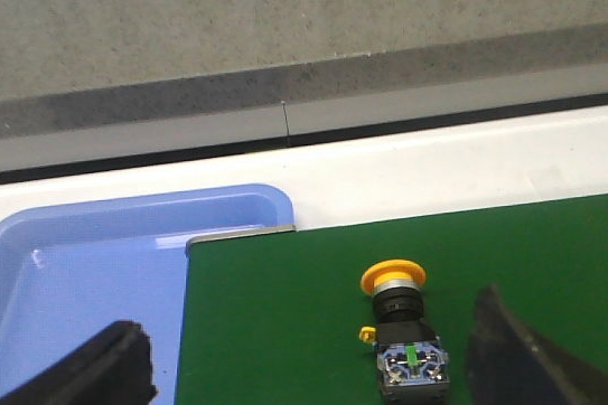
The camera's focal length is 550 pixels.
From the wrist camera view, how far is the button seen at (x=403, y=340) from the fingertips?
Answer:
19.2 cm
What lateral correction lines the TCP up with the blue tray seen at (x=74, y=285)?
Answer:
19.1 cm left
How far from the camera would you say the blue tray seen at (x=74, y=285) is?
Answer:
46.3 cm
